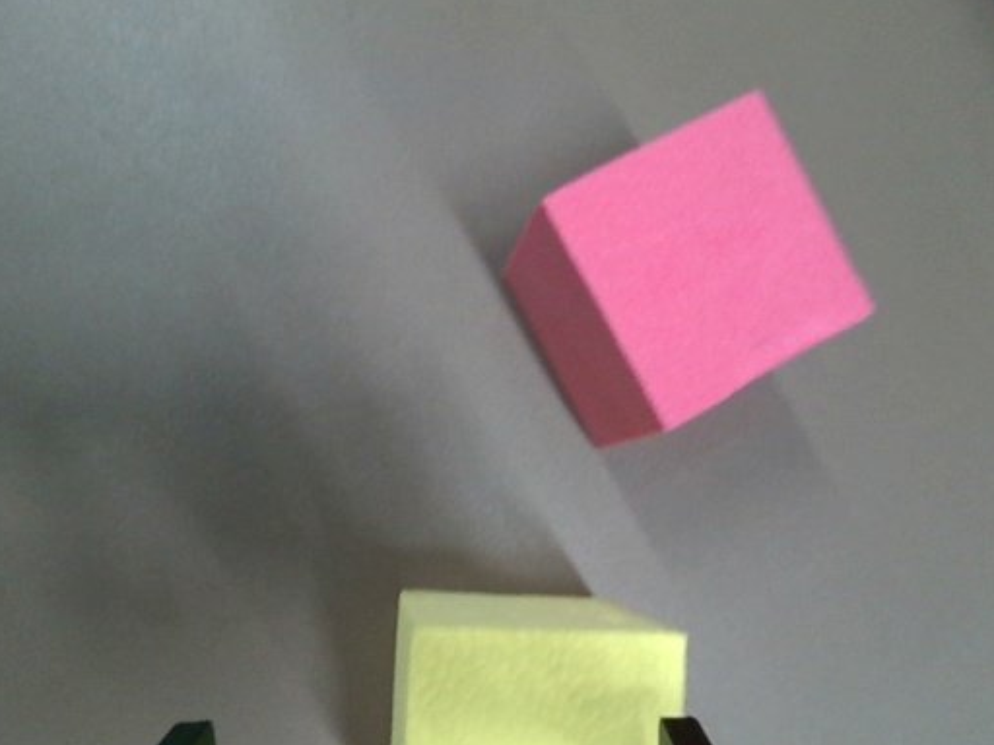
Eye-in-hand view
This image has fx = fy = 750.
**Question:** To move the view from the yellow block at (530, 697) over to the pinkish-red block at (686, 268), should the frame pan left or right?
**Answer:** right

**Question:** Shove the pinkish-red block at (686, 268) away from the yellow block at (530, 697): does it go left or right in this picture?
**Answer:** right

